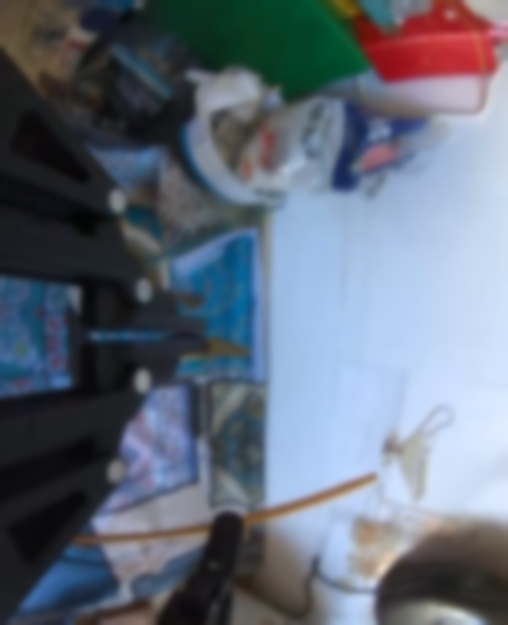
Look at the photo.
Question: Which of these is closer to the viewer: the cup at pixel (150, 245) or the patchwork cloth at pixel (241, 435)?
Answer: The cup

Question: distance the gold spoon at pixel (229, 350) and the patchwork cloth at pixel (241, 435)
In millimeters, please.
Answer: About 367 millimeters

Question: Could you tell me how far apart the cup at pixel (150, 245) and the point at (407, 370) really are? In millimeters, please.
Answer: About 309 millimeters

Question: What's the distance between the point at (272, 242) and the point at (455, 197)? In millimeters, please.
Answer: About 279 millimeters

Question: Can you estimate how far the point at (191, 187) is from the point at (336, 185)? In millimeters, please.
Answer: About 200 millimeters

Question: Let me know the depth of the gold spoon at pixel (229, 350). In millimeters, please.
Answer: About 133 millimeters

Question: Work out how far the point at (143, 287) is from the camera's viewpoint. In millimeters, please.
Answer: About 82 millimeters

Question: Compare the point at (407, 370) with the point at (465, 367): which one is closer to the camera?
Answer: The point at (465, 367)

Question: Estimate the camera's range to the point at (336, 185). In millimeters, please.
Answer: About 260 millimeters

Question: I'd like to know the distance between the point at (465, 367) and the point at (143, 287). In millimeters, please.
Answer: About 318 millimeters

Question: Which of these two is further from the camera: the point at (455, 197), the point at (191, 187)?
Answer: The point at (191, 187)

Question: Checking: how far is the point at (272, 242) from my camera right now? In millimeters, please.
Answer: About 445 millimeters

